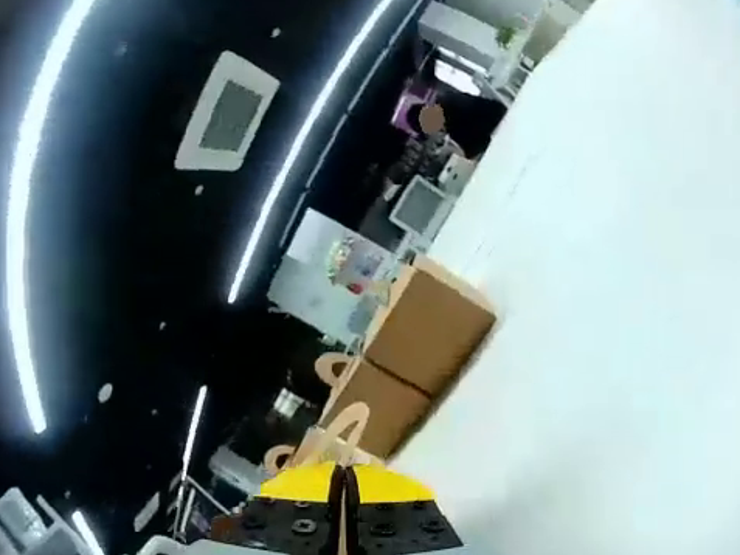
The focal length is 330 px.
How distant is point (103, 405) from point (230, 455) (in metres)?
2.662

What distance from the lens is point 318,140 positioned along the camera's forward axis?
439.4cm

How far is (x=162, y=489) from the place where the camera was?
3823 mm

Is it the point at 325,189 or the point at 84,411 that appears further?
the point at 325,189

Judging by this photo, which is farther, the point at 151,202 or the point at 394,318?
the point at 151,202

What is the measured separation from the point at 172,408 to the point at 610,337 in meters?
4.888

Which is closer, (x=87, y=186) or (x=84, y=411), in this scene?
(x=87, y=186)

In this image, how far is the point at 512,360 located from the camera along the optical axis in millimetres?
203

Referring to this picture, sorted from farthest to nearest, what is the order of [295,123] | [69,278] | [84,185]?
[295,123] → [69,278] → [84,185]

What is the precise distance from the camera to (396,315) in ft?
0.909

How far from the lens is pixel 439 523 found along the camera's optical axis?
0.061 metres

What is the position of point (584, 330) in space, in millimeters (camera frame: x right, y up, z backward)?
(115, -25, -146)

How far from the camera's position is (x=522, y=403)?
0.163 metres

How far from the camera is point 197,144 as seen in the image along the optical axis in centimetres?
204.2

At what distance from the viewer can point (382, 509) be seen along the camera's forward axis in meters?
0.070

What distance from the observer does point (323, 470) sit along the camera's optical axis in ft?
0.298

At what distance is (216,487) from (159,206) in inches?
182.34

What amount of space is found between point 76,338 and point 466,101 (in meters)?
3.322

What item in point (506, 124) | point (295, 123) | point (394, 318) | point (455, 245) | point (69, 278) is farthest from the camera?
point (295, 123)

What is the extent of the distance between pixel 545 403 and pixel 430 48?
21.074ft

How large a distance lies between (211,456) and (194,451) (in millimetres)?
312

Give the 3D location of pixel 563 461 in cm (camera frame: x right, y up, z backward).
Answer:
(8.6, -7.5, -10.6)

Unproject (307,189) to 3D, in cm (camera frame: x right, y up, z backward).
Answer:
(-98.2, 143.8, -512.8)
